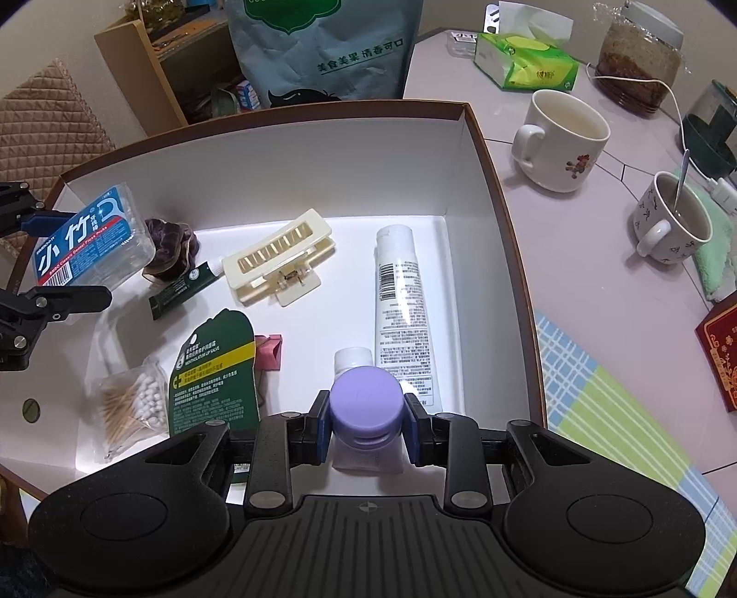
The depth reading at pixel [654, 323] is 242 mm.
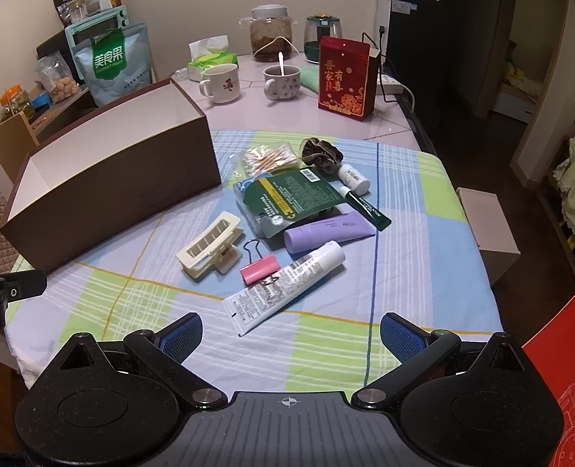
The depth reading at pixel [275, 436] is 44 mm.
